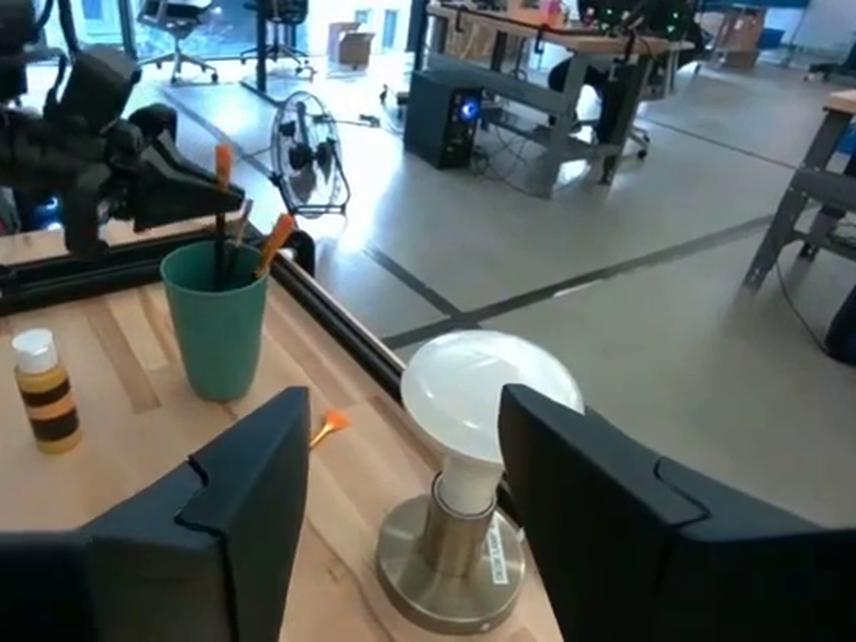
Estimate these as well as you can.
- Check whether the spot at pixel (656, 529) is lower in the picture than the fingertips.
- Yes.
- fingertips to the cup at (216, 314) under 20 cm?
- No.
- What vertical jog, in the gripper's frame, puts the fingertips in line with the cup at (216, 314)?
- 10.3 cm down.
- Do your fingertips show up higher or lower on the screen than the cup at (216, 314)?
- Lower.
